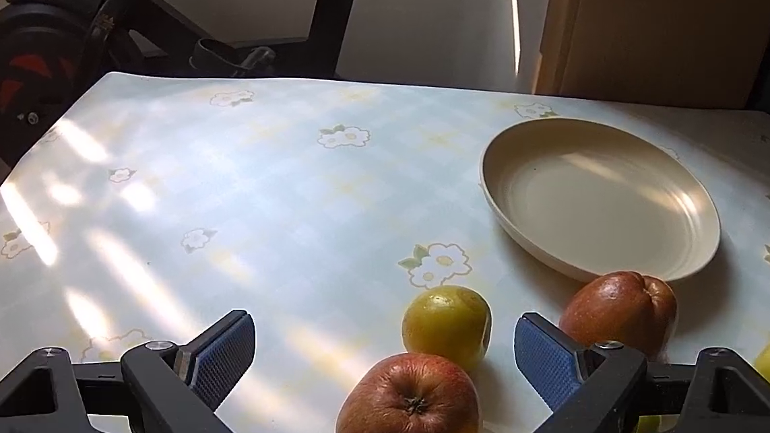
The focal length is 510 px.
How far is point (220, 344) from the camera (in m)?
0.117
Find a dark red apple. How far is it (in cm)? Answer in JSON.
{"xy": [622, 307], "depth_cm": 22.8}
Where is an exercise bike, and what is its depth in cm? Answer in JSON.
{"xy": [76, 14], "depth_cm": 73.8}
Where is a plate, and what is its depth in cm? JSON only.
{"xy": [689, 263], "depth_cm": 31.0}
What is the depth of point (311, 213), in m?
0.353
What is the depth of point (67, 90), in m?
0.817
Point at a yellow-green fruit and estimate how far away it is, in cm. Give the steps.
Pixel: (446, 318)
Opposite edges: (406, 308), (490, 339)
Size in the image = √((490 - 406)² + (339 - 308)²) = 90 px
True size ≈ 4.5 cm
Distance from the camera = focal length · true size / size in the image = 510 · 4.5 / 90 = 25.5 cm
